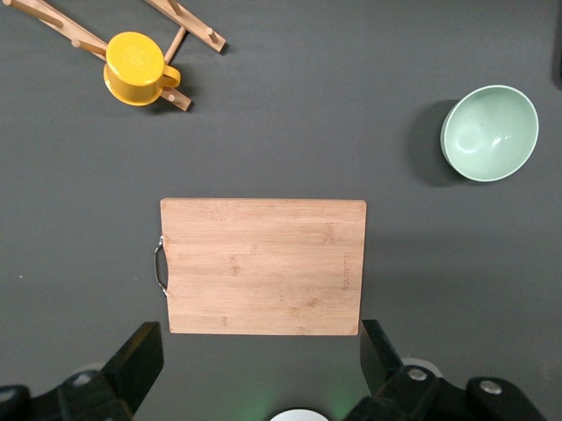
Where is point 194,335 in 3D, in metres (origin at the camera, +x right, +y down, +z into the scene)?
(-0.160, 0.218, 0.610)

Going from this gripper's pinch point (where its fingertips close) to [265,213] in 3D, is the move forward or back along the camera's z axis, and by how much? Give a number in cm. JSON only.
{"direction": "forward", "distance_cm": 38.7}

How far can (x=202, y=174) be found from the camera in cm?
55.1

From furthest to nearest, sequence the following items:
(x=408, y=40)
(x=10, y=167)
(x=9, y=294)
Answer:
(x=9, y=294)
(x=10, y=167)
(x=408, y=40)

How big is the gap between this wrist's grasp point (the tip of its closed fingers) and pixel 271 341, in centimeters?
47.9

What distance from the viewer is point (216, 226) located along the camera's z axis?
1.826 ft

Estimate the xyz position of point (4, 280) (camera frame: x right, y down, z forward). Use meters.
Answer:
(-0.487, 0.115, 0.589)

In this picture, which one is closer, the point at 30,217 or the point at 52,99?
the point at 52,99

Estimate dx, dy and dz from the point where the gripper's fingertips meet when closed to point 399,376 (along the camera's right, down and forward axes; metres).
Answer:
(0.047, -0.011, -0.058)

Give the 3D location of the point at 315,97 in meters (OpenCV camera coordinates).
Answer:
(0.050, -0.181, 0.526)

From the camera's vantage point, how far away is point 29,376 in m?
0.628

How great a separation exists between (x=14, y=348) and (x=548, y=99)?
1002mm

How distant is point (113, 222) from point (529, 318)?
745 mm

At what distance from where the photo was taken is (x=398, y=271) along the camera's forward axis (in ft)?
1.919

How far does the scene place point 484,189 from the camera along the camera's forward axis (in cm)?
55.5

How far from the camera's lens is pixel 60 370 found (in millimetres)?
625

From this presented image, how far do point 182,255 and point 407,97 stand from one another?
442 mm

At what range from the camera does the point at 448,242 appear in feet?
1.883

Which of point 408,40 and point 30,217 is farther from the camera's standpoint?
point 30,217

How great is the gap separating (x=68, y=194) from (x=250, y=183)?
0.995ft

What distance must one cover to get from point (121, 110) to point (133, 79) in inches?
5.22

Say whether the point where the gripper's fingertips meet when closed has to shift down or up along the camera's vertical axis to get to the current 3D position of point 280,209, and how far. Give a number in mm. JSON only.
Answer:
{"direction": "up", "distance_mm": 71}

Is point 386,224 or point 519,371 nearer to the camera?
point 386,224

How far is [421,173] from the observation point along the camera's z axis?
55.0cm

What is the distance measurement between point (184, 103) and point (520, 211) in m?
0.570

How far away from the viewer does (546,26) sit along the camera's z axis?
50.5 centimetres

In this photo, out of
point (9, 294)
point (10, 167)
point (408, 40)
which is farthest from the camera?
point (9, 294)
